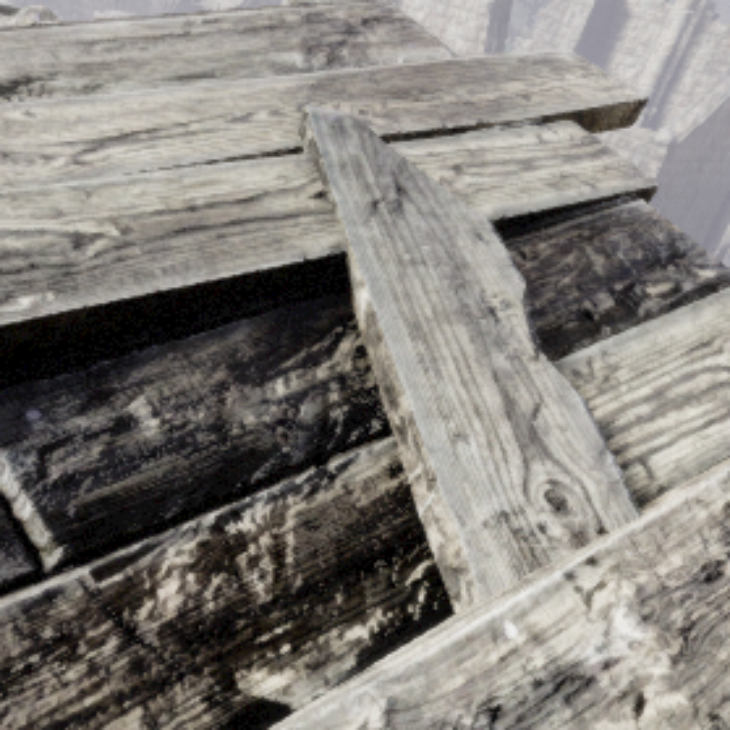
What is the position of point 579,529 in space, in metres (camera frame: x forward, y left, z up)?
(2.22, -0.56, -0.44)

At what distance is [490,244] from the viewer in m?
3.02

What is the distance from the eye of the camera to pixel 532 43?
46218 mm

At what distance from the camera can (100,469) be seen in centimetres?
205

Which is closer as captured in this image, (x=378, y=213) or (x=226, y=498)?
(x=226, y=498)

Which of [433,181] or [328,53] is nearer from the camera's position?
[433,181]

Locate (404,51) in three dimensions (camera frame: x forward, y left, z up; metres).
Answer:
(4.33, -0.16, 1.44)

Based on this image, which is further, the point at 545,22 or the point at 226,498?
the point at 545,22

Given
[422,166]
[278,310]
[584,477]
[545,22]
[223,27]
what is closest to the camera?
[584,477]

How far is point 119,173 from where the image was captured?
9.25 feet

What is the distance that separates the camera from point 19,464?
199cm

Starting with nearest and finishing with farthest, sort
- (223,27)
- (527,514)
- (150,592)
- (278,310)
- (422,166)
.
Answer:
(150,592), (527,514), (278,310), (422,166), (223,27)

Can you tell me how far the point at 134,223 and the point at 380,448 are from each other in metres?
1.02

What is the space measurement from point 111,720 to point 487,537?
3.35 feet

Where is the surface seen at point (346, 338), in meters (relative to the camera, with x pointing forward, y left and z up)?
(2.70, 0.07, 0.07)

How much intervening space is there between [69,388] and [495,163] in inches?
84.8

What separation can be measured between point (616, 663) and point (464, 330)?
1131 mm

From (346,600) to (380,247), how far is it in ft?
4.23

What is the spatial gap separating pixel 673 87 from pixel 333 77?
42202 millimetres

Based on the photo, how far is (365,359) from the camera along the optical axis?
2.65 metres

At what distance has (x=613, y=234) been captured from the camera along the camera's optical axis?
363cm

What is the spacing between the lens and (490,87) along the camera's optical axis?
14.1ft

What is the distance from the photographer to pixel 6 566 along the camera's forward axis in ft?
5.85
